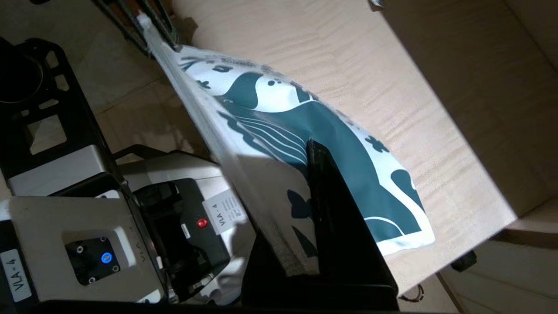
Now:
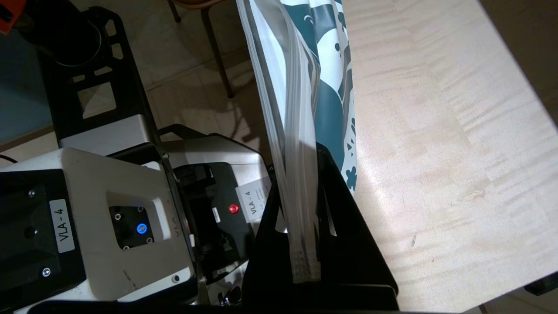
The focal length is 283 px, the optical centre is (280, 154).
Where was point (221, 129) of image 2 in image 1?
[183, 144]
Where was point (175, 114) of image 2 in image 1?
[134, 132]
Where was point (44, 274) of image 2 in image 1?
out of view
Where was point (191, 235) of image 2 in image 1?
[158, 257]
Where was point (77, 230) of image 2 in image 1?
[33, 277]
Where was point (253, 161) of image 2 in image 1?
[217, 173]
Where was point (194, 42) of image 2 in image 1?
[147, 59]
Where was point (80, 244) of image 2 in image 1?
[37, 290]
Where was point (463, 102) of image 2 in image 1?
[383, 115]
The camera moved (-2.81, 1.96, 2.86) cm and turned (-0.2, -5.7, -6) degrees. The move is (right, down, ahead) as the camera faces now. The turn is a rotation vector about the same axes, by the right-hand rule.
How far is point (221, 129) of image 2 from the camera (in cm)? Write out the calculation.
Match in image 1: (183, 144)
Lens distortion: small
Corrected for the turn = (183, 144) rotated by (0.2, 5.7, 6) degrees = (215, 135)
Parallax in x = 215 - 221 = -6 px, too small to triangulate
Depth ≈ 108.0 cm
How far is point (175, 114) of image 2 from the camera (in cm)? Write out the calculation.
Match in image 1: (134, 132)
Lens distortion: small
Corrected for the turn = (134, 132) rotated by (0.2, 5.7, 6) degrees = (171, 119)
Parallax in y = 119 - 114 = 5 px, too small to triangulate
Depth ≈ 110.4 cm
